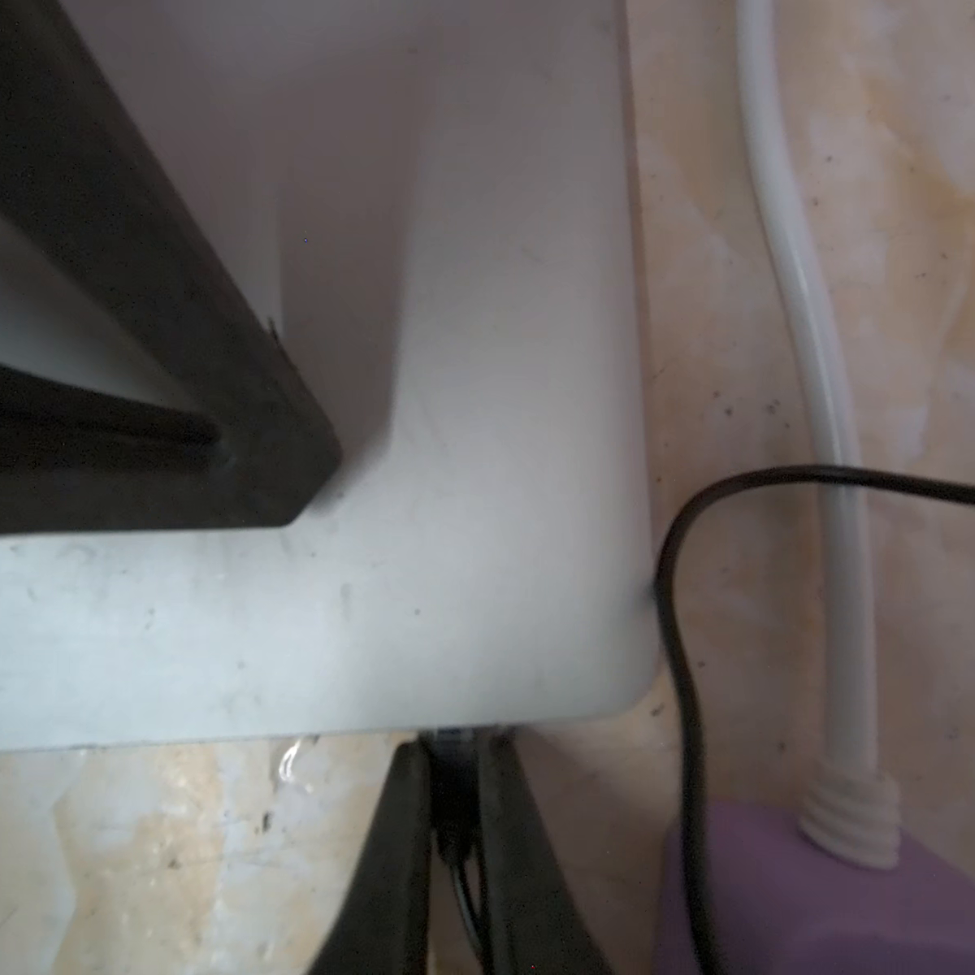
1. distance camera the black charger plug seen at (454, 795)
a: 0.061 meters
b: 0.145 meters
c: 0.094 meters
c
